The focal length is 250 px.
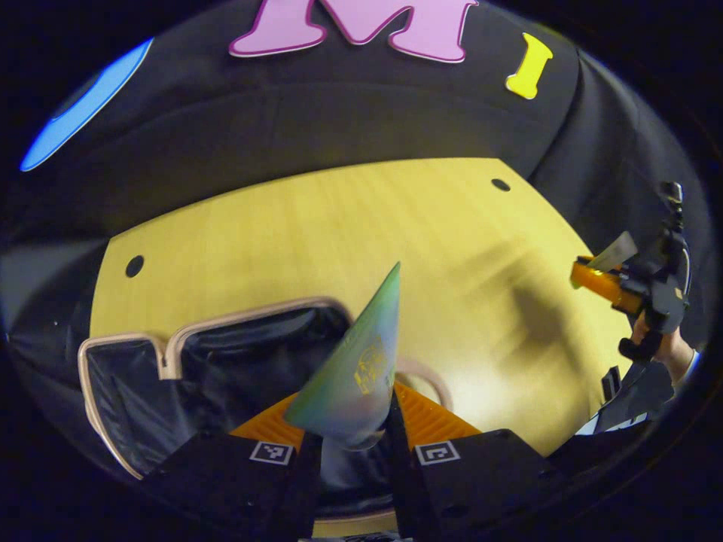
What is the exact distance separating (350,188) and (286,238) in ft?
0.487

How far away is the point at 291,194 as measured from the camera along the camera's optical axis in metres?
0.365

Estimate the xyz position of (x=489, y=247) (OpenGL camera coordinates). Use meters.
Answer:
(0.202, 0.043, -0.342)

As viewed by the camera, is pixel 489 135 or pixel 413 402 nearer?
pixel 413 402

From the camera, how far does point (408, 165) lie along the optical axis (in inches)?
16.74

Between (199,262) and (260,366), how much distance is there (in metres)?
0.199

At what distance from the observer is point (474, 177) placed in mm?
438

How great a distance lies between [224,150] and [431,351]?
0.410 m

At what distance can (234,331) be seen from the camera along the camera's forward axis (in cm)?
21.2

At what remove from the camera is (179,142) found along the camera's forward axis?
0.211 metres

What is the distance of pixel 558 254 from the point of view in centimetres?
35.3

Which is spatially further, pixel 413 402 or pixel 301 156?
pixel 301 156

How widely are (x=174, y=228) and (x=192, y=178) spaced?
0.344 ft

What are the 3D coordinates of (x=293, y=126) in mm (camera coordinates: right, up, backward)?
(-95, 235, -275)

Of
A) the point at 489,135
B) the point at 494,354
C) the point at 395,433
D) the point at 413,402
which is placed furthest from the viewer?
the point at 489,135

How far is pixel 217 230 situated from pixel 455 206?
39.4 centimetres

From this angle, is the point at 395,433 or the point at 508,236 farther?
the point at 508,236

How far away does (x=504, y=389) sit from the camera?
22.7cm

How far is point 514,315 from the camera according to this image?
0.930 feet

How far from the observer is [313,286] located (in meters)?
0.288

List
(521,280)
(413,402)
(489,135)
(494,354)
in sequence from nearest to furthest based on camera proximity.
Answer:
(413,402)
(494,354)
(521,280)
(489,135)

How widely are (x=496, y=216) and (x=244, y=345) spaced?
1.477 feet

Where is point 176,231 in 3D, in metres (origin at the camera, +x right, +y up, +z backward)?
(-0.311, 0.078, -0.314)
